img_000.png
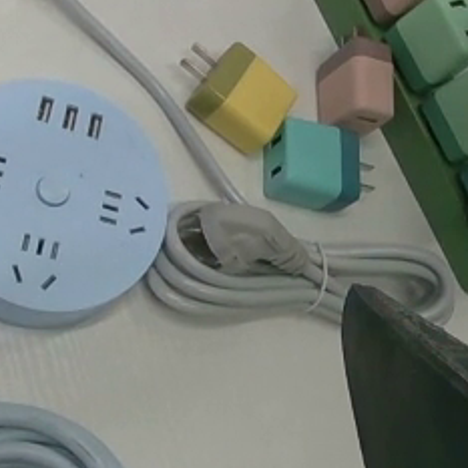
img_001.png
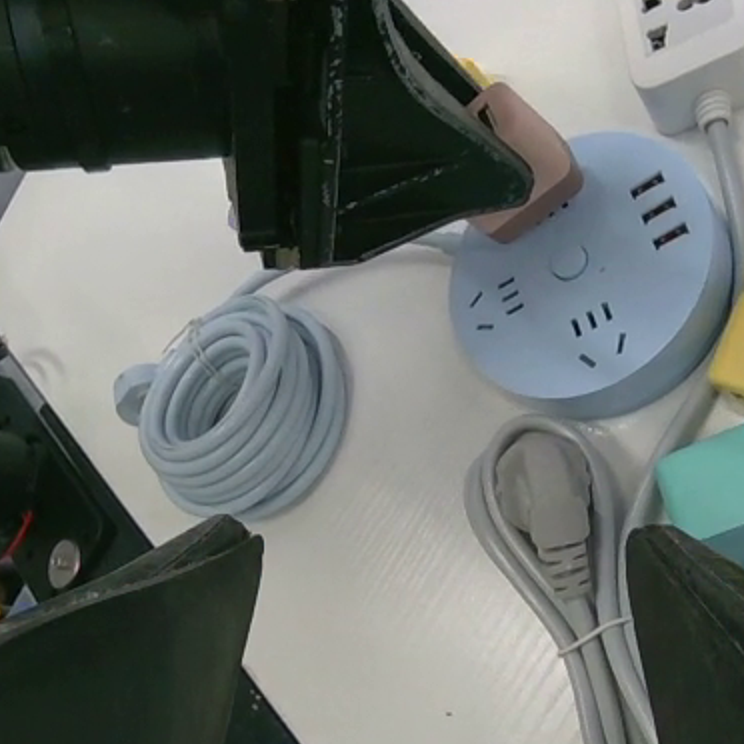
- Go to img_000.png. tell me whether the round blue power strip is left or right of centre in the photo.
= left
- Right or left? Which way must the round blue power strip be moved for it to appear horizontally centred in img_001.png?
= left
